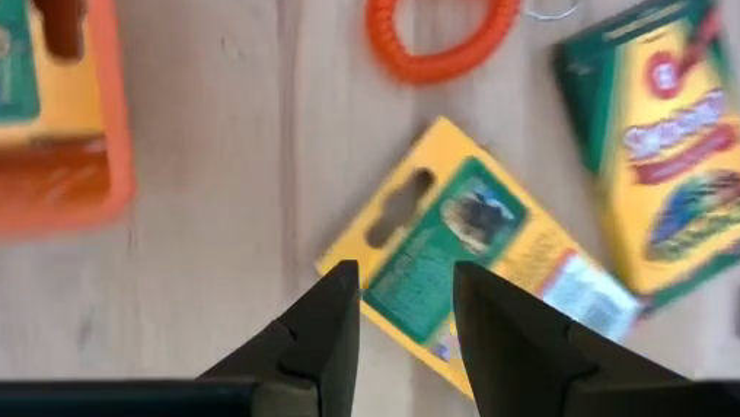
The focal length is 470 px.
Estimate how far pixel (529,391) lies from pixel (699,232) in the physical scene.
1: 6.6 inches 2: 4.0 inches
1: 6.6 inches
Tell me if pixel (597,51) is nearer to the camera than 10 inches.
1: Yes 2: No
1: Yes
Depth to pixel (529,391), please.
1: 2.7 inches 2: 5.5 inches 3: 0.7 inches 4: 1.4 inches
1: 2.7 inches
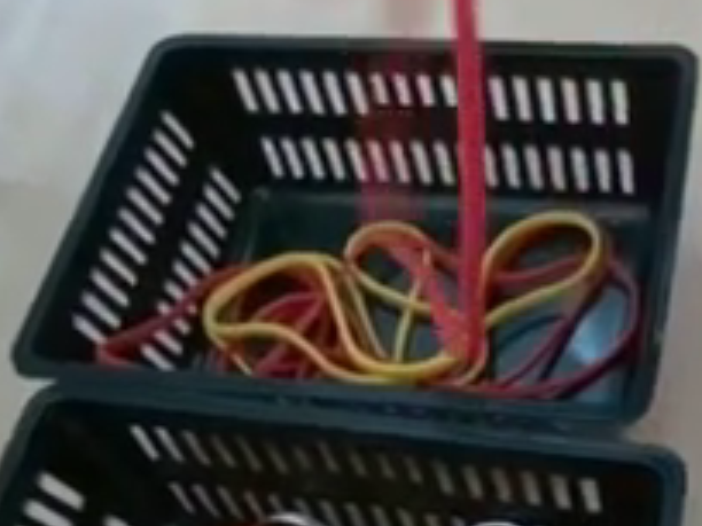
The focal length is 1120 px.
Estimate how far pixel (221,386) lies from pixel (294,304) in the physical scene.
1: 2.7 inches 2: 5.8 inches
1: 2.7 inches
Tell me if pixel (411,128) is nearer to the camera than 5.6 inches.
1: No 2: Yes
1: No
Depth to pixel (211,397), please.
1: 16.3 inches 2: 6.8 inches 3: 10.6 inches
3: 10.6 inches
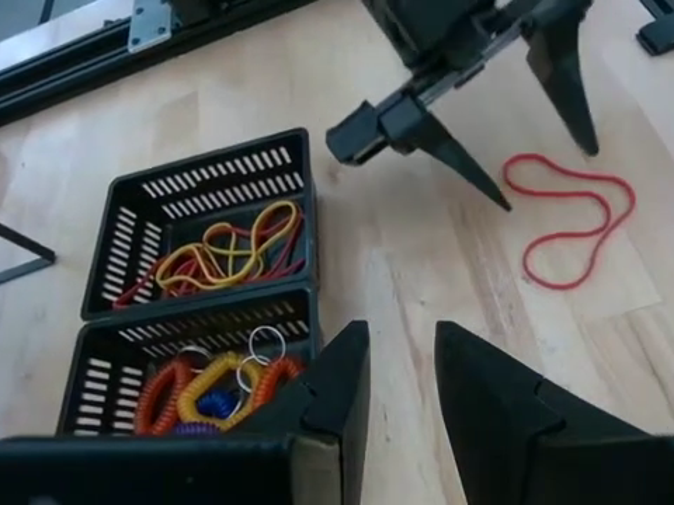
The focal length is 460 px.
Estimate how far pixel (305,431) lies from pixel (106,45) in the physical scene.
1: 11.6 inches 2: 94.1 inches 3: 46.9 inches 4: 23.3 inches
4: 23.3 inches
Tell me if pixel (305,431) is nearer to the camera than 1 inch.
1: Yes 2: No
2: No
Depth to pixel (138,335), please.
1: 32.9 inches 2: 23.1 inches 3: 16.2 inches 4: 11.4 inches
4: 11.4 inches
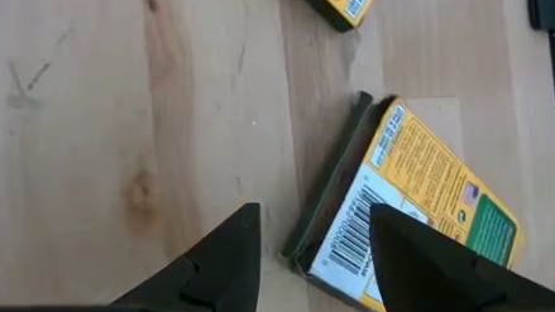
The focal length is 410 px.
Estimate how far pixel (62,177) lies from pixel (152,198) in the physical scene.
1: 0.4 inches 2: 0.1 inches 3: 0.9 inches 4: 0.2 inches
3: 0.9 inches
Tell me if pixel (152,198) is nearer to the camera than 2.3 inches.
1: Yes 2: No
2: No
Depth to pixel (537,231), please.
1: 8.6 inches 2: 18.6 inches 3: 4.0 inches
1: 8.6 inches
